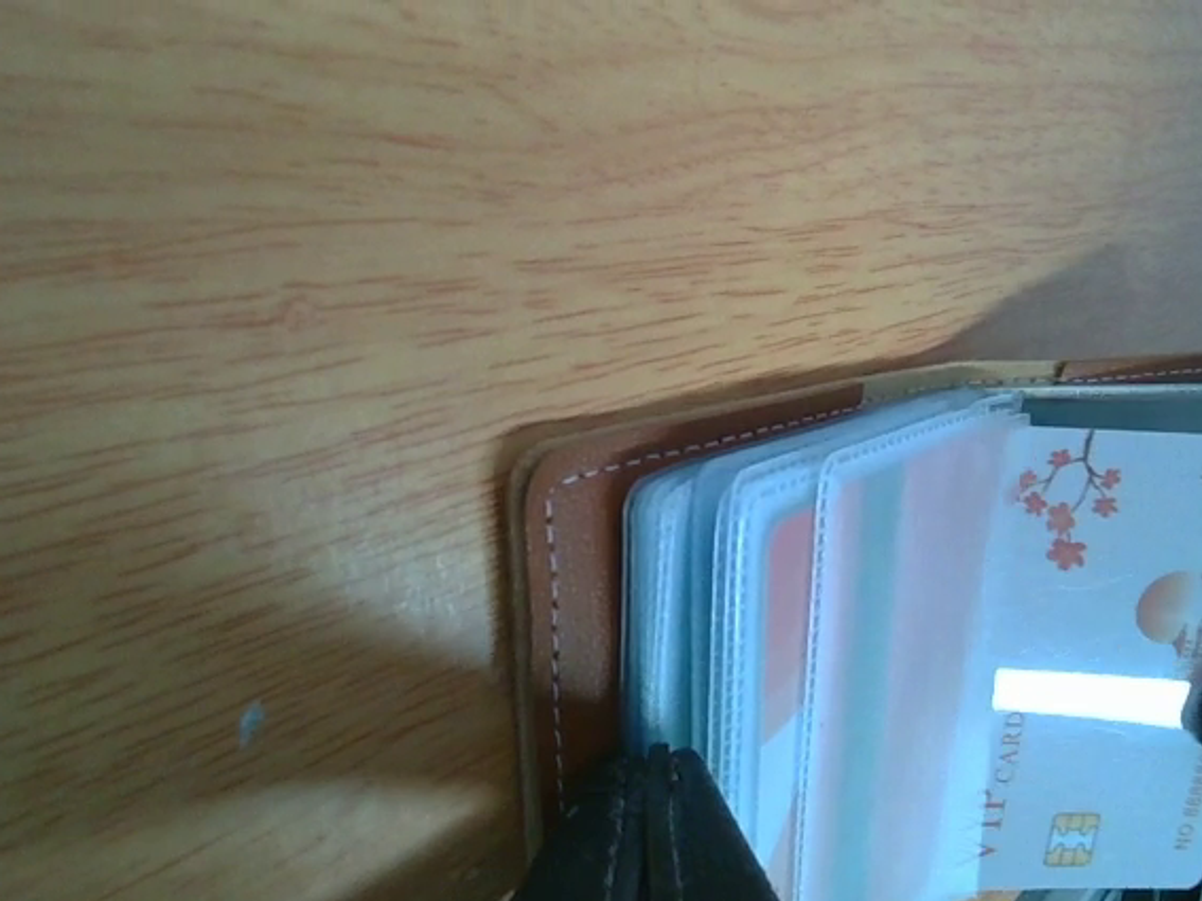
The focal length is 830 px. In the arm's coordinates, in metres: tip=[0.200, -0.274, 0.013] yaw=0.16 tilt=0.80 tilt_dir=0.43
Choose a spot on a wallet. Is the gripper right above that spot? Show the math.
Wallet: pixel (573, 482)
Spot straight below the gripper: (609, 774)
Gap right in the picture ≈ -0.007 m
Gap up in the picture ≈ 0.038 m
Picture right, in the arm's axes = (cos(yaw), sin(yaw)) = (cos(0.16), sin(0.16)) = (0.987, 0.159)
Picture up, in the arm's axes = (-sin(yaw), cos(yaw)) = (-0.159, 0.987)
Move = gap right * picture right + gap up * picture up = -0.007 * (0.987, 0.159) + 0.038 * (-0.159, 0.987) = (-0.013, 0.036) m
New position = tip + move = (0.200, -0.274) + (-0.013, 0.036) = (0.187, -0.238) m
Length of the move = sqrt((-0.013)^2 + 0.036^2) = 0.038 m
Lined up (within 0.02 m)? 0.038 >= 0.02, so no
